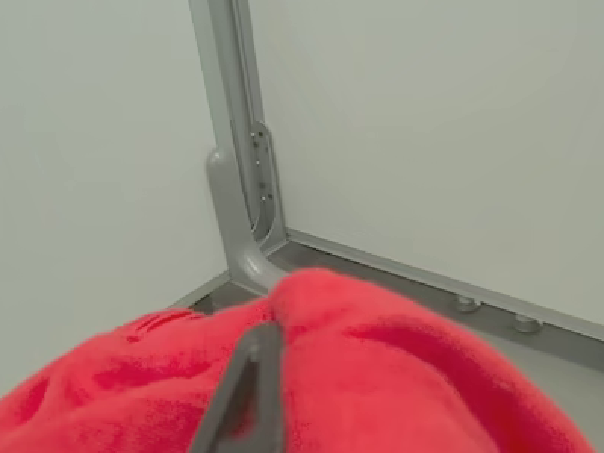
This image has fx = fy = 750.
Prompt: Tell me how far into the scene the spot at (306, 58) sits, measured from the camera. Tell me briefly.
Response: Depth: 94.1 cm.

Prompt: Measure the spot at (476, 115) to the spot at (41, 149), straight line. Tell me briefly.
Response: About 46.1 cm, straight-line.

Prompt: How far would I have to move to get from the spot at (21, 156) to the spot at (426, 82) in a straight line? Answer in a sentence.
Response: My estimate is 44.0 cm.

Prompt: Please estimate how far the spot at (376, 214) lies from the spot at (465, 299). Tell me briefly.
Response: 16.5 cm

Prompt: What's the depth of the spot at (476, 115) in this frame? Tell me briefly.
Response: 82.1 cm from the camera.

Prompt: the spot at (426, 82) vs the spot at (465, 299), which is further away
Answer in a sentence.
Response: The spot at (465, 299) is further away.

